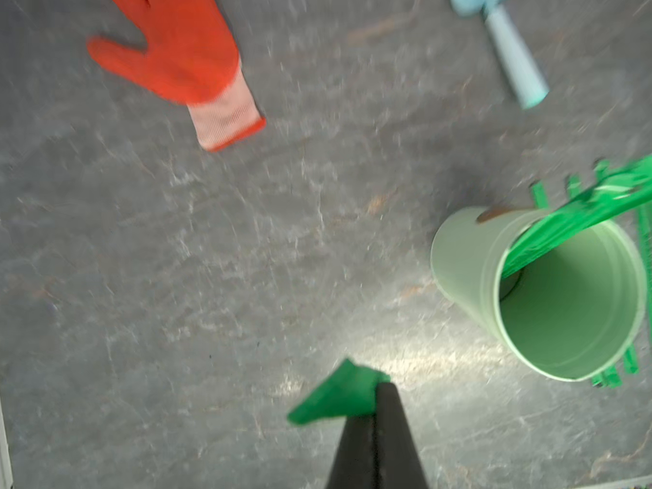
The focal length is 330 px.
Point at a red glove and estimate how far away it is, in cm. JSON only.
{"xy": [188, 66], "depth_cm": 33.5}
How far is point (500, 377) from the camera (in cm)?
37.6
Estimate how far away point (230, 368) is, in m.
0.355
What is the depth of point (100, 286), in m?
0.343
